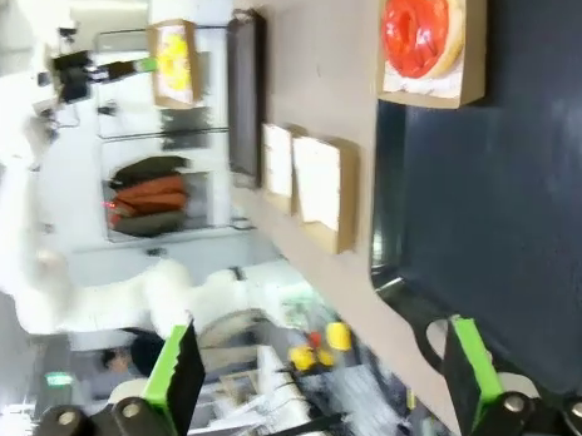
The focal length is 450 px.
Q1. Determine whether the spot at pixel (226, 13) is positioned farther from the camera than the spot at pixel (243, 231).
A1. no

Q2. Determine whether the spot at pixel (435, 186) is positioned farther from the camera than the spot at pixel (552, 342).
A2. yes

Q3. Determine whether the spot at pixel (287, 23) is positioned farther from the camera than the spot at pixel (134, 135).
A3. no

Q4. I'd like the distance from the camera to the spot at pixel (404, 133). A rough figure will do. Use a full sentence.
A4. Measured from the camera, the spot at pixel (404, 133) is 445 millimetres away.

